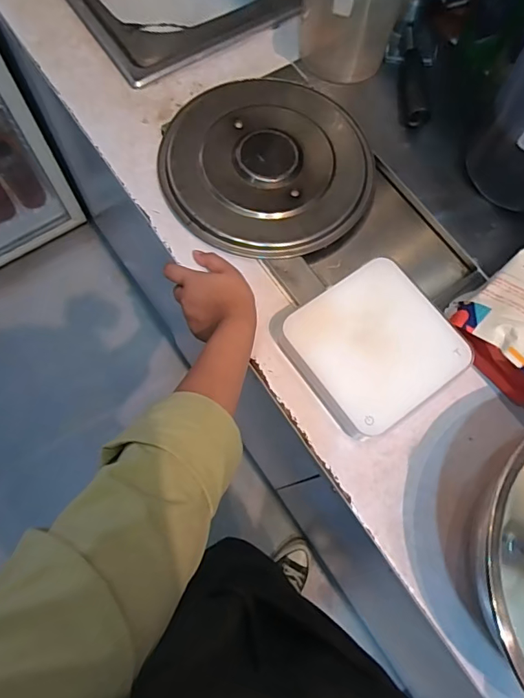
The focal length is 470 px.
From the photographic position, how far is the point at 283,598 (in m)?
0.481

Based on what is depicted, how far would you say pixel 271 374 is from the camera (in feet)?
1.711

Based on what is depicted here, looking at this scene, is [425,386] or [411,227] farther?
[411,227]

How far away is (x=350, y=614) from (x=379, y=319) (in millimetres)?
1037

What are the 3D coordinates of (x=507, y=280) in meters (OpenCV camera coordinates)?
(0.266, -0.074, 0.509)

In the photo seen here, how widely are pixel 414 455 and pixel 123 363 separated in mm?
1180

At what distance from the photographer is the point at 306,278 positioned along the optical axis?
0.566 meters

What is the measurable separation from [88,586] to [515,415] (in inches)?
18.33

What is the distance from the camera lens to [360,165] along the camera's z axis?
0.606 m

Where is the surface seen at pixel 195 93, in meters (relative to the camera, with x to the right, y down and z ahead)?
(-0.091, -0.350, 0.642)

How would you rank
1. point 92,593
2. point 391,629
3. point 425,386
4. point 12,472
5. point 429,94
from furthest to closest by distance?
point 12,472, point 391,629, point 429,94, point 425,386, point 92,593

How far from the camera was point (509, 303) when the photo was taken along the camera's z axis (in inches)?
19.22

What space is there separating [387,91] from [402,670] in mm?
1289

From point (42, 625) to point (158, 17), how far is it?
94.8 cm

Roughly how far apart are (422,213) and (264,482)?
90.0 centimetres

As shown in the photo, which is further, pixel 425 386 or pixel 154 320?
pixel 154 320

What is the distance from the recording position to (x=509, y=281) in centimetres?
50.7

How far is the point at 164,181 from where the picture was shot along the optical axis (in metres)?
0.584

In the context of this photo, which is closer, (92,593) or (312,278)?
(92,593)

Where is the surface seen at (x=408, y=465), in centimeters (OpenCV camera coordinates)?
(15.6, 12.3, 49.8)

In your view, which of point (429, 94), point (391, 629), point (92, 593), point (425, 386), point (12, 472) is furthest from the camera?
point (12, 472)

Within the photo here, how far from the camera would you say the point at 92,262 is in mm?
1588

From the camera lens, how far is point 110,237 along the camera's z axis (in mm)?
1568
